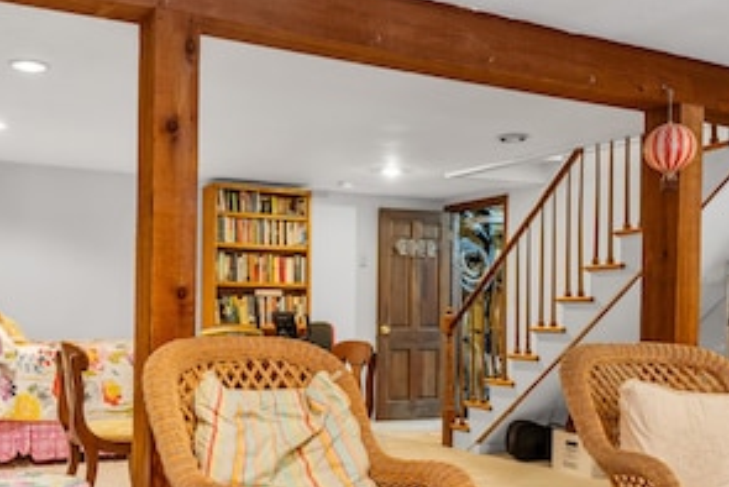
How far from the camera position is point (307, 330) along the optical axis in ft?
21.9

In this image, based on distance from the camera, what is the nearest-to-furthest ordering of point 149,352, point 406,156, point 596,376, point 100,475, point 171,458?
point 171,458 < point 149,352 < point 596,376 < point 100,475 < point 406,156

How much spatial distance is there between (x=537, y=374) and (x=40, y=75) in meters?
3.65

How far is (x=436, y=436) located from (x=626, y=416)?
13.8ft

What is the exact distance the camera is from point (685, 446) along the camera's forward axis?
278cm

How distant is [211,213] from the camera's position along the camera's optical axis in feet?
22.2

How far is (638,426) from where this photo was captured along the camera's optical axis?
281 cm

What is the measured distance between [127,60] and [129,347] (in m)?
2.17

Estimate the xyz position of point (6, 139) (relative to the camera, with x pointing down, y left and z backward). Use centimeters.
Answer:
(-67, 231, -532)

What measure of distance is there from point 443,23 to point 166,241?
1301 mm

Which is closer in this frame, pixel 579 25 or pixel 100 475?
pixel 579 25

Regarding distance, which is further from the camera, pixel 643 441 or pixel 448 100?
pixel 448 100

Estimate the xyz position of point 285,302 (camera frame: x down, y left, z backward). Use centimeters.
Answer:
(51, 68, -712)

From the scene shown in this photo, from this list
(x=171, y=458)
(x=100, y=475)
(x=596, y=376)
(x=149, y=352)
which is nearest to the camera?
(x=171, y=458)

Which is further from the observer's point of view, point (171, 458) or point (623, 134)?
point (623, 134)

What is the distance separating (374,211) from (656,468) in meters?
5.48

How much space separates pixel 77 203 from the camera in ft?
21.1

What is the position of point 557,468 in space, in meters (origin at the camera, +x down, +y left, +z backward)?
(1.49, -1.25, -5.64)

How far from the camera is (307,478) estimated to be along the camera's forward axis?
7.34 ft

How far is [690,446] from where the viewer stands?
2.78 m

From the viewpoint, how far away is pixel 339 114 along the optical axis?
481 centimetres

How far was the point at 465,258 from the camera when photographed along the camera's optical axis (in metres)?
8.34

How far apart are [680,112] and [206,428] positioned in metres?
2.57
